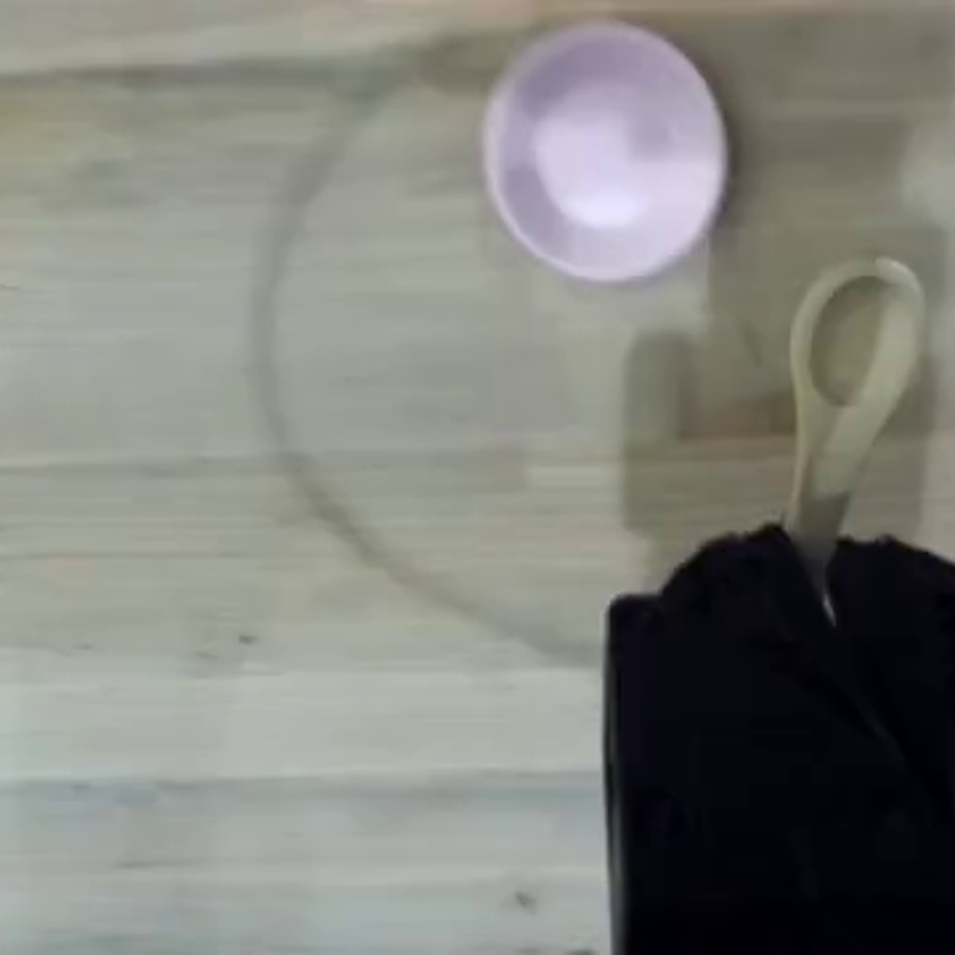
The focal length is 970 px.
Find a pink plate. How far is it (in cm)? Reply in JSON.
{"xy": [603, 136], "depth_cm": 32.2}
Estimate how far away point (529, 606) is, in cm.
37.9
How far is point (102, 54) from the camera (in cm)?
32.7
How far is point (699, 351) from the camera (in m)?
0.35
